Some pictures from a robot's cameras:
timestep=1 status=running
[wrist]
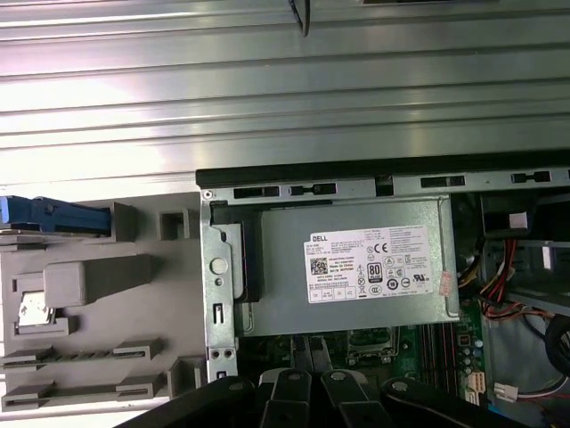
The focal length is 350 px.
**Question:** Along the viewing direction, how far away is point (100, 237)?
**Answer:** 32.8 cm.

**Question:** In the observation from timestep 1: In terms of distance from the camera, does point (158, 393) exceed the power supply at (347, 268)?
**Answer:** Yep.

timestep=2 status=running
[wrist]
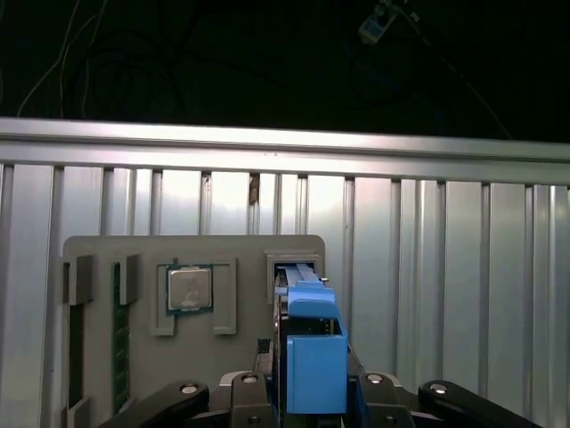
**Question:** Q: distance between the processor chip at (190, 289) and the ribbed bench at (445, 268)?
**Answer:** 21.1 cm.

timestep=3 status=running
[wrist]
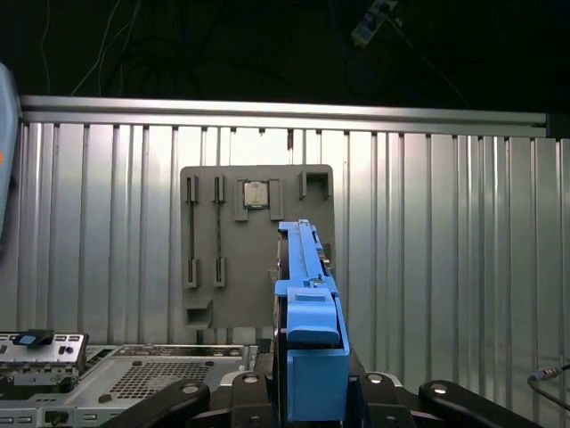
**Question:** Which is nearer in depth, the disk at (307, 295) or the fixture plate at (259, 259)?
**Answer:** The disk.

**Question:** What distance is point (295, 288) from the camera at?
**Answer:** 12.6 cm.

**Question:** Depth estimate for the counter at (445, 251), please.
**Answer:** 50.0 cm.

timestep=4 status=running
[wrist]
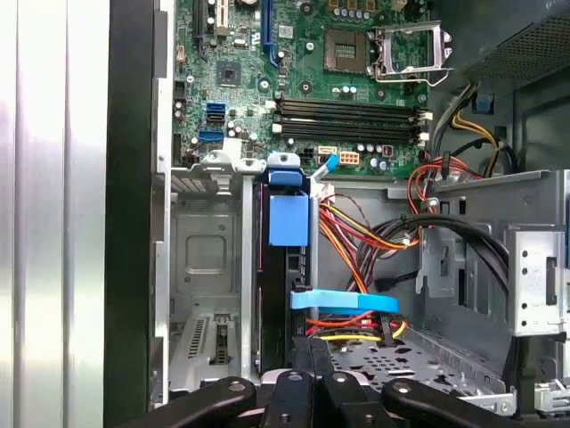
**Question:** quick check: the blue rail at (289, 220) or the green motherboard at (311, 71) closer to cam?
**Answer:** The blue rail.

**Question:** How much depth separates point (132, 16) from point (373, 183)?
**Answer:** 19.6 cm.

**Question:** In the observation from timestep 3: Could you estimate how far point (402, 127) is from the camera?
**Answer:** 50.0 cm.

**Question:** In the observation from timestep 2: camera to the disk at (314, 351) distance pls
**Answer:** 11.7 cm.

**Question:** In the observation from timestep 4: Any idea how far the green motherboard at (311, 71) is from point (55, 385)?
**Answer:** 37.2 cm.

